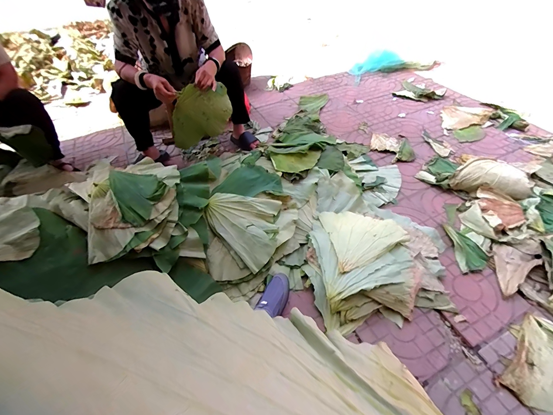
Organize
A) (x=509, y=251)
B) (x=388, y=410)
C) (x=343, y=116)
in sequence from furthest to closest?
(x=343, y=116)
(x=509, y=251)
(x=388, y=410)

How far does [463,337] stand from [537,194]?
0.825 meters

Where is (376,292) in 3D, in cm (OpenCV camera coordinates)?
(33.9, 28.7, 92.2)

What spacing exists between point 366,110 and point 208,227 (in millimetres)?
1439

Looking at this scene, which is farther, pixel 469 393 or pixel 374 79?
pixel 374 79

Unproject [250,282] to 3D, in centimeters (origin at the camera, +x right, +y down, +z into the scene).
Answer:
(-9.7, 27.9, 101.6)

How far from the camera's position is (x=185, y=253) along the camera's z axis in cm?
101.0

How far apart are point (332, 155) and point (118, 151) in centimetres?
132.0

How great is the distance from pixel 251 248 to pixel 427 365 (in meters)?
0.675

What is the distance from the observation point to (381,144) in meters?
1.598

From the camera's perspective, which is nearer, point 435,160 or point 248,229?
point 248,229

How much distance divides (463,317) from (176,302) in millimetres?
1016

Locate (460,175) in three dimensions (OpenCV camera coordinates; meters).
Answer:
(0.855, -0.151, 1.264)

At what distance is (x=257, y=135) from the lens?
175.6cm

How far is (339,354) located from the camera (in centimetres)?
33.0

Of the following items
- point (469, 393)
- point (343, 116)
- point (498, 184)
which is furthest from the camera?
point (343, 116)

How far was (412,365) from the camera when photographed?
83.4 centimetres

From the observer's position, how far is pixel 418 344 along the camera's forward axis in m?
0.878

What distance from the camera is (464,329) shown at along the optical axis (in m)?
0.897

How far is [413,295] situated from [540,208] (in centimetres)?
76.8

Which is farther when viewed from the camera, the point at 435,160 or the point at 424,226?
the point at 435,160

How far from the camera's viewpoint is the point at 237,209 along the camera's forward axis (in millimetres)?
1092

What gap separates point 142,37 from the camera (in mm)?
1329
